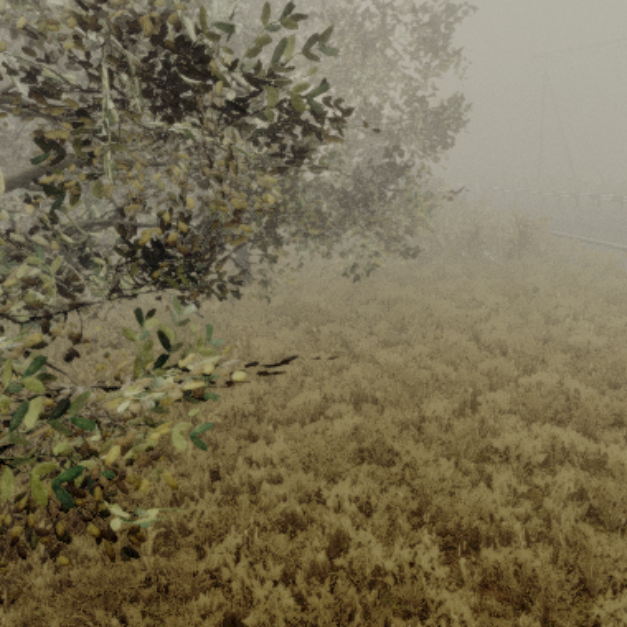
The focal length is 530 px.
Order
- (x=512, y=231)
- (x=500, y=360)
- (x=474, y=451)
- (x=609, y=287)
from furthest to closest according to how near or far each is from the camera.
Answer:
(x=512, y=231) → (x=609, y=287) → (x=500, y=360) → (x=474, y=451)

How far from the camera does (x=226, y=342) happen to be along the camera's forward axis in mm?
11893

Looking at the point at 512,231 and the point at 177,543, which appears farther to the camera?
the point at 512,231

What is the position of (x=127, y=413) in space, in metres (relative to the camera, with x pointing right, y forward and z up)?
(-3.03, 8.73, -1.61)

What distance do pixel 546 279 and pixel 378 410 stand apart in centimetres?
970

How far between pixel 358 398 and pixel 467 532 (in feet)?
12.8

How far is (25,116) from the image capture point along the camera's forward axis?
19.2 feet

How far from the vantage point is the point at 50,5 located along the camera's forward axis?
4.43 m

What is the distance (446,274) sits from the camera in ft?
57.3

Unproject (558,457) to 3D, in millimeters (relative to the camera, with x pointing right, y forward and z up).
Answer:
(3279, 7148, -1917)

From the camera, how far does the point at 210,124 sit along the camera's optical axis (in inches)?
161

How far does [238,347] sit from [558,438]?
651 cm

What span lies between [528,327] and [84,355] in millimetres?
9328

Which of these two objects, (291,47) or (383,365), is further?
(383,365)

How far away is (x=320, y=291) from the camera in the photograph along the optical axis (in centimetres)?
1612

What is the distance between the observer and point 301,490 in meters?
6.59

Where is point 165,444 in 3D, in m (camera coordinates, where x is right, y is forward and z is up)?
(-2.23, 8.08, -1.96)

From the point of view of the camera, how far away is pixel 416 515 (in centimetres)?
648

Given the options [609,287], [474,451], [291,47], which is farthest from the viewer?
[609,287]

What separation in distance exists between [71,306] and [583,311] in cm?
1170

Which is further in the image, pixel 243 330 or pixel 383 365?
pixel 243 330

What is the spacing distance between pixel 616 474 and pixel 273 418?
4922 millimetres

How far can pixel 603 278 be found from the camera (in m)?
15.6
